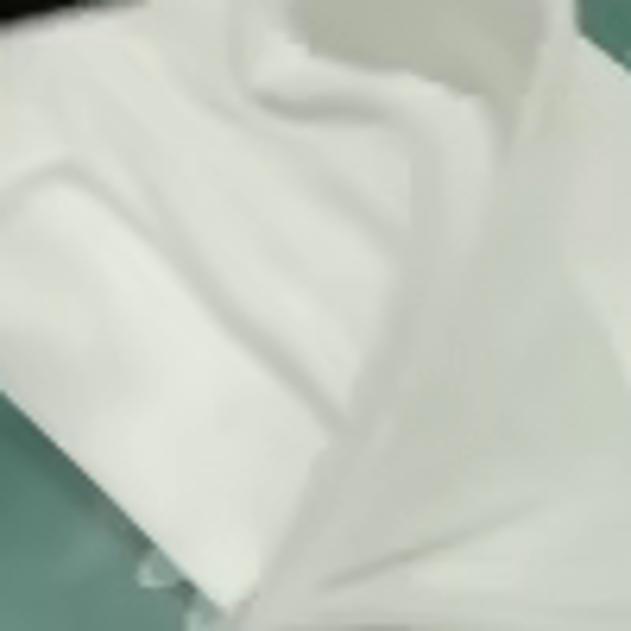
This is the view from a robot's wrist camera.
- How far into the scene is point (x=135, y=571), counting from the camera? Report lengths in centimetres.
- I'd say 42.4 centimetres.
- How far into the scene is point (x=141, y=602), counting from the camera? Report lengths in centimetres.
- I'd say 42.3 centimetres.
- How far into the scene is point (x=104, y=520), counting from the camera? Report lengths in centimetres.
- I'd say 42.8 centimetres.
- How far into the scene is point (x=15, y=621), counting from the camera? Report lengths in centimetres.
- I'd say 44.5 centimetres.
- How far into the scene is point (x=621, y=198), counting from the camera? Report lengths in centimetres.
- I'd say 34.8 centimetres.
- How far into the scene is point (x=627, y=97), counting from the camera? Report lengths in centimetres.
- I'd say 35.7 centimetres.
